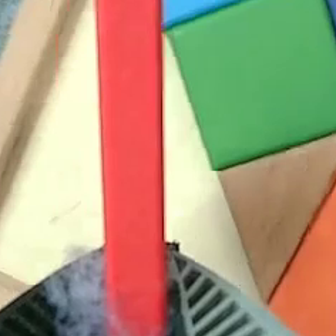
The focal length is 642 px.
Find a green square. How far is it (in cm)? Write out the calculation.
Pixel: (264, 73)
Edges: (241, 0), (290, 147)
Size in the image = √((290 - 241)² + (147 - 0)²) = 155 px
Real size ≈ 3.3 cm
Distance from the camera = focal length × real size / size in the image = 642 × 3.3 / 155 = 13.7 cm
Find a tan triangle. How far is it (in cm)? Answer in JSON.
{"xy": [284, 205], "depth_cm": 14.3}
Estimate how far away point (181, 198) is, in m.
0.155
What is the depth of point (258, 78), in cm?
13.9
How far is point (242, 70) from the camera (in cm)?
13.9
